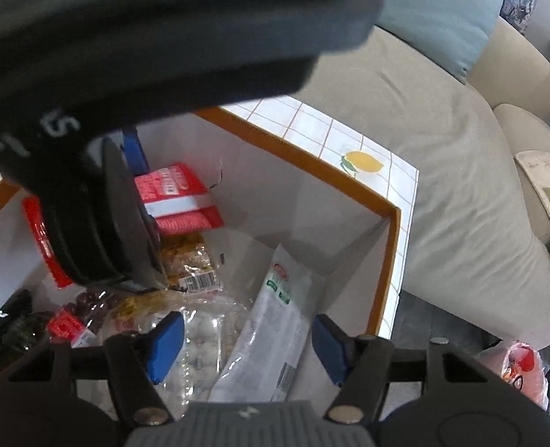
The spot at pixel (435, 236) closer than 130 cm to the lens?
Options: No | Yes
Yes
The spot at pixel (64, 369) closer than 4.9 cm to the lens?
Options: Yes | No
No
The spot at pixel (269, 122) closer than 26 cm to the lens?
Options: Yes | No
No
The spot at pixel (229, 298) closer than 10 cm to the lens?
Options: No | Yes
No
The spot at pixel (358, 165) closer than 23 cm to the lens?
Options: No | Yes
No
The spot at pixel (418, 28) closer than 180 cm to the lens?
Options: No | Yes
Yes
